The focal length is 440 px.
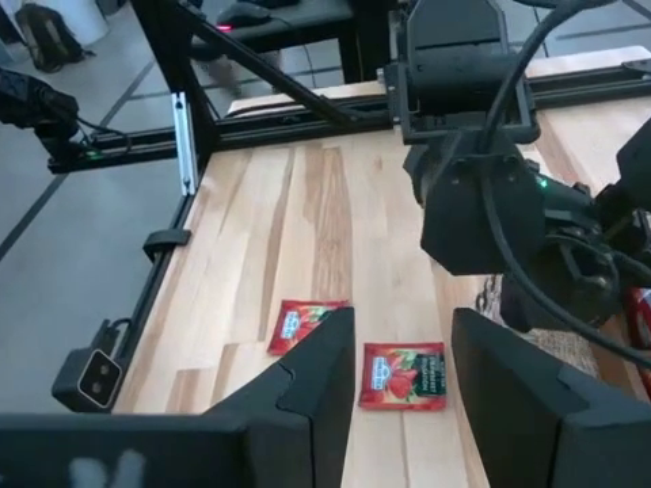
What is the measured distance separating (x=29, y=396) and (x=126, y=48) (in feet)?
10.96

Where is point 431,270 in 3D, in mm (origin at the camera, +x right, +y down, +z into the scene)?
(118, 29, 476)

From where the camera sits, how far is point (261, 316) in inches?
18.80

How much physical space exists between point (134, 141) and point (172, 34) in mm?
229

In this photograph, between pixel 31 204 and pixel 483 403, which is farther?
pixel 31 204

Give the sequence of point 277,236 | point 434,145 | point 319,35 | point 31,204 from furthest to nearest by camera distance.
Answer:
point 31,204 → point 319,35 → point 277,236 → point 434,145

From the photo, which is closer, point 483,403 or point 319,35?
point 483,403

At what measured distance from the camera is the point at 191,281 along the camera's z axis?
0.54 metres

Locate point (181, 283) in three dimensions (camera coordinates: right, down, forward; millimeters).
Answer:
(-170, 47, 536)

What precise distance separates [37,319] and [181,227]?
153.1 cm

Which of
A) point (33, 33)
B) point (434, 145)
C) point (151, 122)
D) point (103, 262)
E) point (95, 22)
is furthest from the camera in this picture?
point (95, 22)

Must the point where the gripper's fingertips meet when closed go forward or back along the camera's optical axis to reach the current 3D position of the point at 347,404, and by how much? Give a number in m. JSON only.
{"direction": "back", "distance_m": 0.018}

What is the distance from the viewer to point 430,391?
374mm

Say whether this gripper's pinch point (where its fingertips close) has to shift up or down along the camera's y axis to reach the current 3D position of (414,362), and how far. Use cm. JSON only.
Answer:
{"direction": "down", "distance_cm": 8.9}

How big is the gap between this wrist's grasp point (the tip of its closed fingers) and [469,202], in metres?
0.13

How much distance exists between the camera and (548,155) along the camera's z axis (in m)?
0.58

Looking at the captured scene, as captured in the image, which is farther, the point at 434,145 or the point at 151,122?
the point at 151,122

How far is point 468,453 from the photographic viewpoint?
33.6 centimetres

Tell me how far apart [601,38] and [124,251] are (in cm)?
308.8

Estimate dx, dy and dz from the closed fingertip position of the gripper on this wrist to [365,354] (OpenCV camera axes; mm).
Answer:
(19, 85, 307)

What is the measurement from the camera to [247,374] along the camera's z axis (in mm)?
429

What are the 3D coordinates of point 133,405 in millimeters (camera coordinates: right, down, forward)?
(-181, 154, 430)

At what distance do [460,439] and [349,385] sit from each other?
0.993 ft

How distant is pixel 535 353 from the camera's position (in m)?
0.08

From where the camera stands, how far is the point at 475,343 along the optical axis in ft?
0.28

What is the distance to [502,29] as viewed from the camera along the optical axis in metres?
0.27

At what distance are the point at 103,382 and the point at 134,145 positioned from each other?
0.48 metres
